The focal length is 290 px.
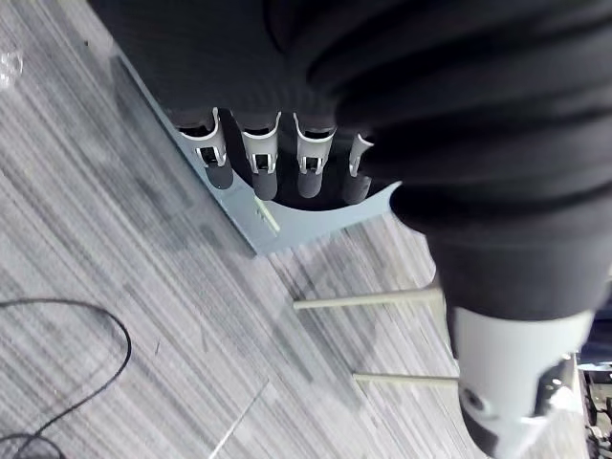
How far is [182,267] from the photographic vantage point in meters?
0.625

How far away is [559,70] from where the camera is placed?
4.2 centimetres

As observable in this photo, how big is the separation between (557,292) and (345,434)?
3.207 ft

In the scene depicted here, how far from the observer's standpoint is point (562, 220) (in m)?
0.063

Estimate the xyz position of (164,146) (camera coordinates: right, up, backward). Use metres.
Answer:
(-0.328, 0.204, -0.640)

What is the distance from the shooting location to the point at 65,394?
46.2 centimetres

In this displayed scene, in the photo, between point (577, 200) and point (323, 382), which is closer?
point (577, 200)

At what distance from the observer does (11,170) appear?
1.516ft

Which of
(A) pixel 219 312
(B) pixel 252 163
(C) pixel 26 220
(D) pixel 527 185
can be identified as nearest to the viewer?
(D) pixel 527 185

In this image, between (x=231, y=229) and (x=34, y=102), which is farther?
(x=231, y=229)

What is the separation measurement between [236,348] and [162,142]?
1.629 ft

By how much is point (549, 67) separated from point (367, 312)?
3.508ft

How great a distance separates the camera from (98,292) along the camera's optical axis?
1.689ft

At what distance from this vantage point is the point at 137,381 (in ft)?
1.748

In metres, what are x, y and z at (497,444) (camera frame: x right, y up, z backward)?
(0.110, -0.122, -0.171)

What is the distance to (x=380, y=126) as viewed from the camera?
6.4 cm

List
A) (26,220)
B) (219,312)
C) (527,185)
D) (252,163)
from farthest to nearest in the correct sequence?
(219,312), (26,220), (252,163), (527,185)

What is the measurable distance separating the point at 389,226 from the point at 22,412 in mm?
1206

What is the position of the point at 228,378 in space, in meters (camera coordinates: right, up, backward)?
(-0.193, -0.317, -0.658)

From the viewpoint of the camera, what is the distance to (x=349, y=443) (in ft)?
2.873

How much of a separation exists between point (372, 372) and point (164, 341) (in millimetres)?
713

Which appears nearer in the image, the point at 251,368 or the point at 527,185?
the point at 527,185

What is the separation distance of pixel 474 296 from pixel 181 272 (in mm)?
619
